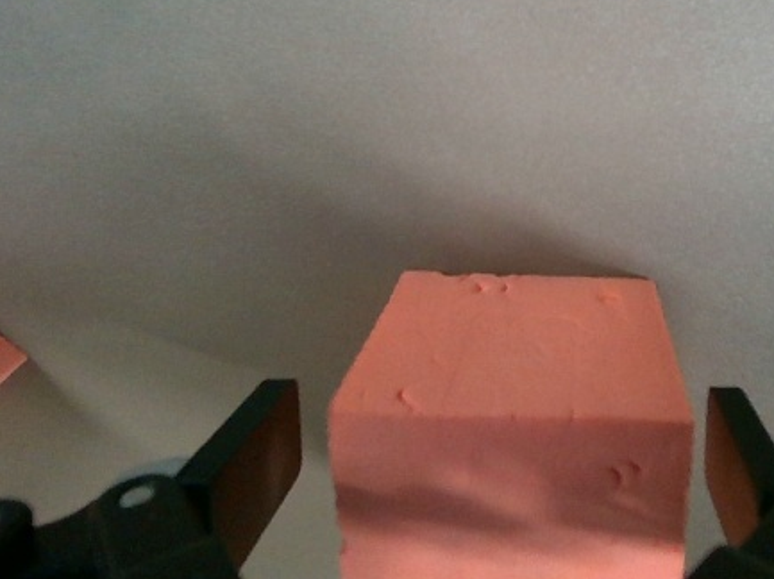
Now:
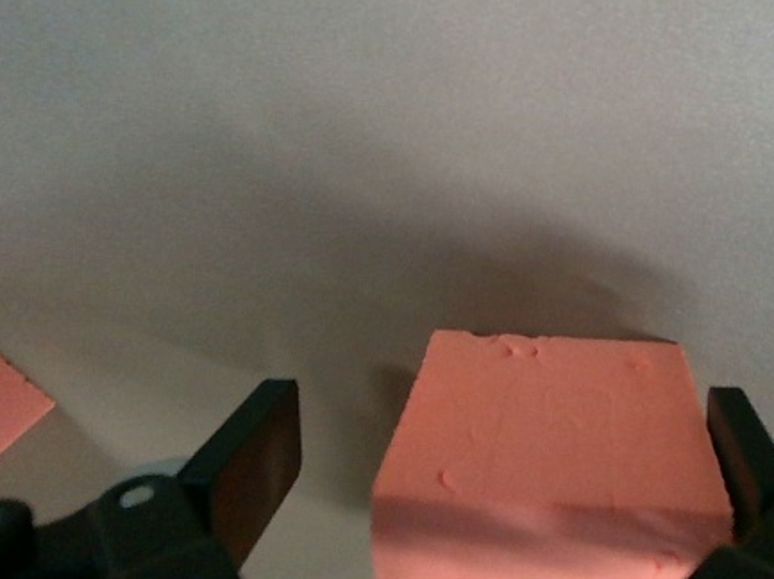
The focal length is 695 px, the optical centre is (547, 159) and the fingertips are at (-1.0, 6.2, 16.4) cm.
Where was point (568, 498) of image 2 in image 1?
[528, 411]
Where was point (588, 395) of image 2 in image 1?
[556, 324]
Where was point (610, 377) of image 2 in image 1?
[578, 309]
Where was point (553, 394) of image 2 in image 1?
[520, 323]
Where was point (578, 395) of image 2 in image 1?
[545, 324]
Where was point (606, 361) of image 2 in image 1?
[576, 295]
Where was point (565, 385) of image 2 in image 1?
[533, 315]
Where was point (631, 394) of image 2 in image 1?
[599, 322]
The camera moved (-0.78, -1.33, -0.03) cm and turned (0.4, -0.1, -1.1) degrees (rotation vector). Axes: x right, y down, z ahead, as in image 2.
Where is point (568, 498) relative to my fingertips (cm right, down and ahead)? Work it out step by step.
In image 1: (528, 411)
Lens distortion: small
With the camera's turn undone = (528, 411) rotated by (-0.4, 0.1, 1.1) degrees = (524, 416)
Shift in y = 416 − 498 = -82 px
Pixels from centre = 416 − 159 = 257 px
Depth = (focal length × move down − pixels from centre × move ahead) / shift = (695 × (-1.33) − 257 × (-0.03)) / (-82) = (-924.35 − (-7.71)) / (-82) = -916.64 / (-82) = 11.2 cm
Right of the camera = (x − centre x) × depth / focal length = (568 − 547) × 11.2 / 695 = 0.3 cm
Down from the camera = (y − centre y) × depth / focal length = (498 − 159) × 11.2 / 695 = 5.5 cm
From the fingertips = (right, down, depth) − fingertips = (0.3, 5.5, 11.2) − (-1.0, 6.2, 16.4) = (1.3, -0.7, -5.2) cm
If I closed now, would that point be between the fingertips? no
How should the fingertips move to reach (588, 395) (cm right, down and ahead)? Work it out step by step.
In image 1: (556, 324)
Lens distortion: small
With the camera's turn undone = (556, 324) rotated by (-0.4, 0.1, 1.1) degrees = (554, 329)
Shift in y = 329 − 395 = -66 px
Pixels from centre = 329 − 159 = 170 px
Depth = (focal length × move down − pixels from centre × move ahead) / shift = (695 × (-1.33) − 170 × (-0.03)) / (-66) = (-924.35 − (-5.1)) / (-66) = -919.25 / (-66) = 13.9 cm
Right of the camera = (x − centre x) × depth / focal length = (588 − 547) × 13.9 / 695 = 0.8 cm
Down from the camera = (y − centre y) × depth / focal length = (395 − 159) × 13.9 / 695 = 4.7 cm
From the fingertips = (right, down, depth) − fingertips = (0.8, 4.7, 13.9) − (-1.0, 6.2, 16.4) = (1.8, -1.5, -2.5) cm
If I closed now, would that point be between the fingertips? maybe
